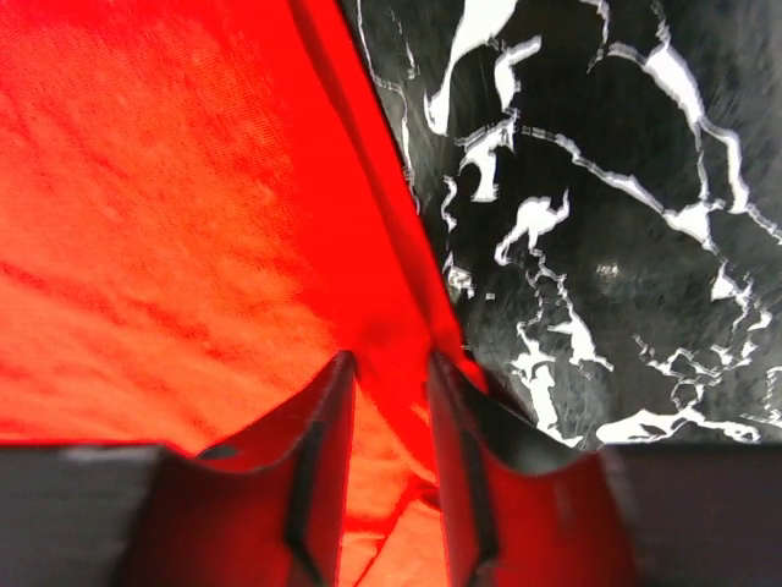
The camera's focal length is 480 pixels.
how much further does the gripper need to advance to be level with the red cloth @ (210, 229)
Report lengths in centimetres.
2.4 centimeters
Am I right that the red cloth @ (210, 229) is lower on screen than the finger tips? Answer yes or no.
No
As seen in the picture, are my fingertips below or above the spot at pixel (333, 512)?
Above
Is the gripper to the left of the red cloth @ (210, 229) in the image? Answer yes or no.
No
